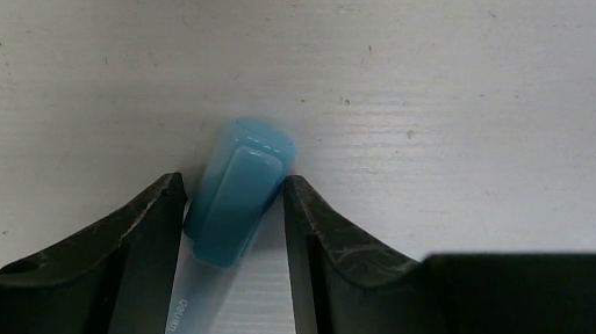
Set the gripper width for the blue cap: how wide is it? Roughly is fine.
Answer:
~2 centimetres.
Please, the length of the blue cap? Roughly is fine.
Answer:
~5 centimetres.
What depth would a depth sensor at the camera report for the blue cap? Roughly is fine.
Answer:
~14 centimetres.
